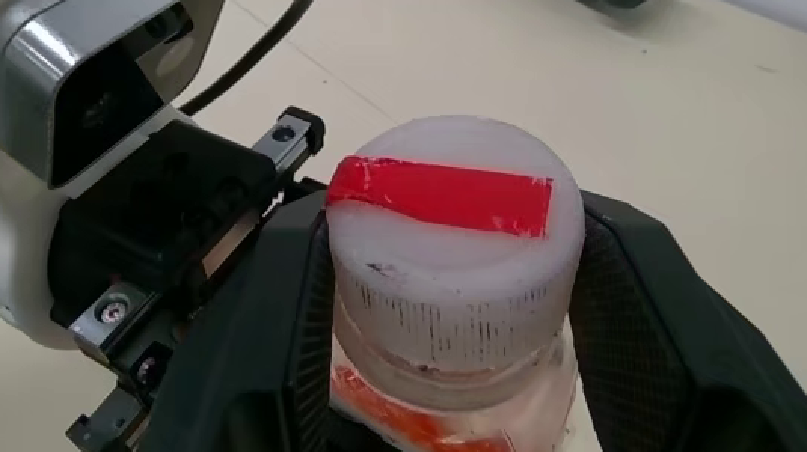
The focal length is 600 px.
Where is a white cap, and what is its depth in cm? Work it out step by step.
Position in the image: (441, 235)
Opposite edges: (337, 270), (579, 254)
Size in the image = sqrt((579 - 337)^2 + (270 - 254)^2) = 243 px
Physical size: about 3.3 cm
Distance = focal length * physical size / size in the image = 600 * 3.3 / 243 = 8.1 cm
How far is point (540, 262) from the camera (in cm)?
7.8
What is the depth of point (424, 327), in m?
0.079
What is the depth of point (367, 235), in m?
0.084
